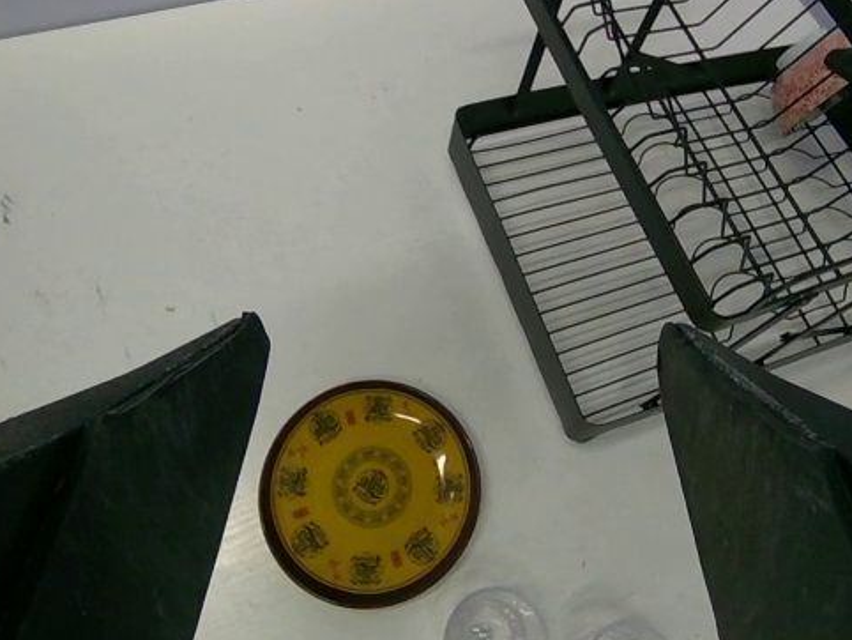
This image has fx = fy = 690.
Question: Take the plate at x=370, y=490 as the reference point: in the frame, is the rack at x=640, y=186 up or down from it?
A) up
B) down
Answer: A)

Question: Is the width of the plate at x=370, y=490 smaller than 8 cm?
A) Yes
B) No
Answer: B)

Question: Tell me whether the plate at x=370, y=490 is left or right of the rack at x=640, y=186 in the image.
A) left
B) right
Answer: A)

